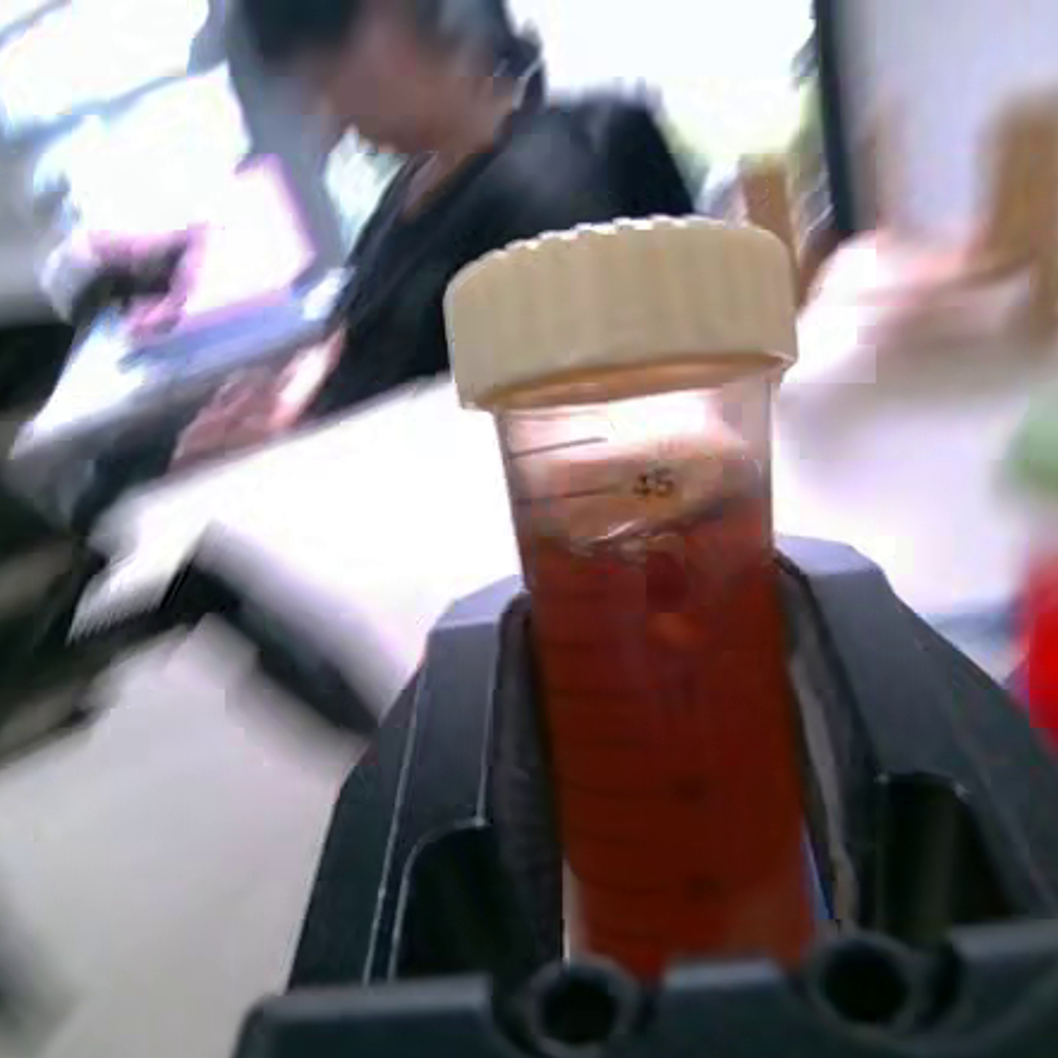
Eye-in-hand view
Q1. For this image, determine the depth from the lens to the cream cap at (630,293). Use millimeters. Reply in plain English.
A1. From the viewpoint of this photo, the cream cap at (630,293) is 78 millimeters away.

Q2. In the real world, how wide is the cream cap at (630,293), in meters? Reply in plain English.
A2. Width-wise, the cream cap at (630,293) comes in at 0.012 meters.

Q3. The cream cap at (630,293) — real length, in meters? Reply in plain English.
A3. The actual length of the cream cap at (630,293) is close to 0.032 meters.

